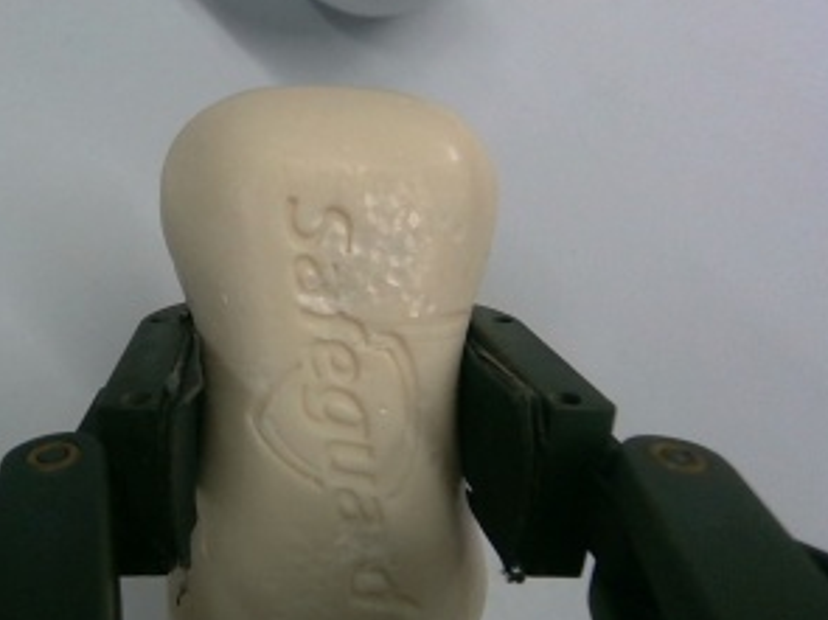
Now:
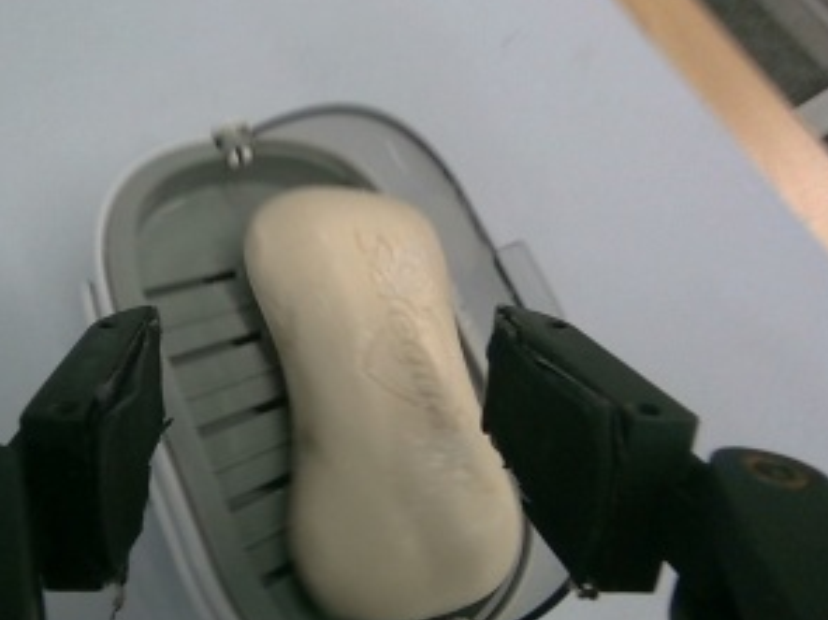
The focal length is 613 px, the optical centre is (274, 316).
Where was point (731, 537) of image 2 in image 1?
on the gripper
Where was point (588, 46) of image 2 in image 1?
out of view
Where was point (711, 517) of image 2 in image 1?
on the gripper
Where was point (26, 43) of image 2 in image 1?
out of view
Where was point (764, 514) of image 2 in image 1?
on the gripper
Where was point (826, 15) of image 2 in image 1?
out of view
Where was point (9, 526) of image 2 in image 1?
on the gripper
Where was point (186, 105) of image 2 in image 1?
out of view
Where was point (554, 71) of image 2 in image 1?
out of view
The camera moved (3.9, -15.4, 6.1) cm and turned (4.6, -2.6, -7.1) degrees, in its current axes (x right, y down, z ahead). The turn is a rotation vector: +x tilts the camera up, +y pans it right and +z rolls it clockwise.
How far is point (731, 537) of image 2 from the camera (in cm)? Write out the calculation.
Same point in image 1: it moves with the camera, so can't triangulate
Depth ≈ 5.7 cm
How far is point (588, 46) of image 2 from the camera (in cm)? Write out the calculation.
Same point in image 1: out of view, so can't triangulate
Depth ≈ 23.3 cm
